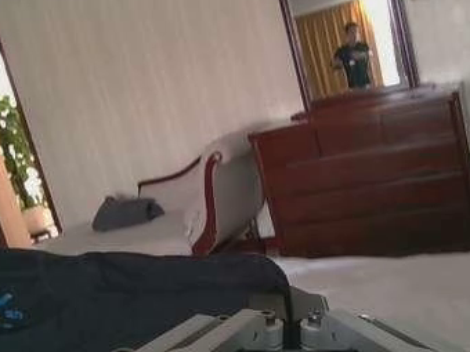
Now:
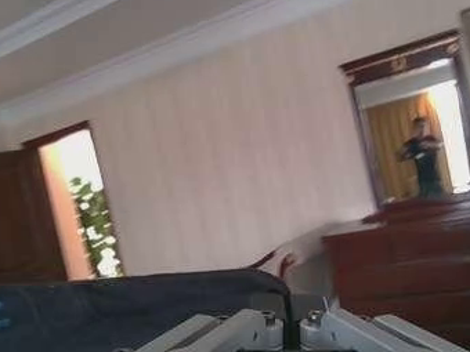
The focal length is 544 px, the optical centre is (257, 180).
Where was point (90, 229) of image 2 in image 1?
[11, 148]
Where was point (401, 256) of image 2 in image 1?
[330, 150]
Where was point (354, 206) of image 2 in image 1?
[282, 103]
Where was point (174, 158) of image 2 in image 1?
[92, 62]
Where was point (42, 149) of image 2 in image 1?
out of view
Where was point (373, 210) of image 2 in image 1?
[302, 107]
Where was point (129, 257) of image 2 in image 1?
[52, 174]
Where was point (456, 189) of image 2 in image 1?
[385, 82]
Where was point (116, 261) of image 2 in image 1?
[40, 180]
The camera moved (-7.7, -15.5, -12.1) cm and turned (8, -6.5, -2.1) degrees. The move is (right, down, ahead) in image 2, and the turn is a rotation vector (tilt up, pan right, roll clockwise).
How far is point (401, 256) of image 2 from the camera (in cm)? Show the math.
Same point in image 1: (330, 150)
Lens distortion: small
Corrected for the turn = (330, 150) rotated by (-8, 6.5, 2.1) degrees = (394, 230)
Shift in y = 230 - 256 = -26 px
Pixels from centre = 230 - 180 = 50 px
Depth = (focal length · move down - pixels from centre · move ahead) / shift = (544 · (-15.5) - 50 · (-12.1)) / (-26) = (-8432 - (-605)) / (-26) = -7827 / (-26) = 301.0 cm
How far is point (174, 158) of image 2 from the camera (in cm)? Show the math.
Same point in image 1: (92, 62)
Lens distortion: small
Corrected for the turn = (92, 62) rotated by (-8, 6.5, 2.1) degrees = (163, 137)
Shift in y = 137 - 158 = -21 px
Pixels from centre = 137 - 180 = -43 px
Depth = (focal length · move down - pixels from centre · move ahead) / shift = (544 · (-15.5) - (-43) · (-12.1)) / (-21) = (-8432 - 520.3) / (-21) = -8952.3 / (-21) = 426.3 cm
